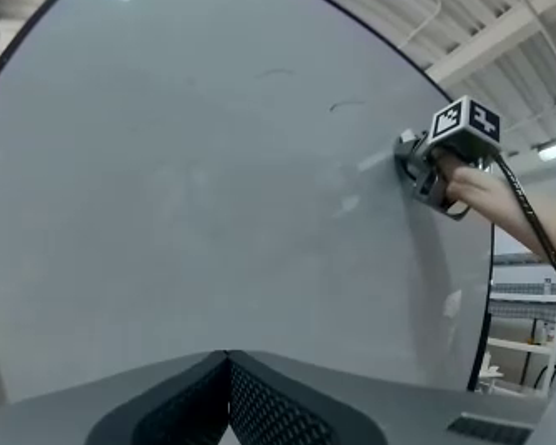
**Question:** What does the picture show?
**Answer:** A hand holds a device with black-and-white marker patterns against a large whiteboard, with dark gripper fingers at the bottom edge.

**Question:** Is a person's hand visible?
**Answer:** Yes, at the right.

**Question:** distance from the whiteboard at (202, 167) to pixel (207, 164)? Measure in m. Number only.
**Answer:** 0.008

**Question:** Is pixel (453, 207) or the whiteboard at (202, 167) the nearer one?
**Answer:** whiteboard at (202, 167)

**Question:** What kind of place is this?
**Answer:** An indoor workshop or lab-like space.

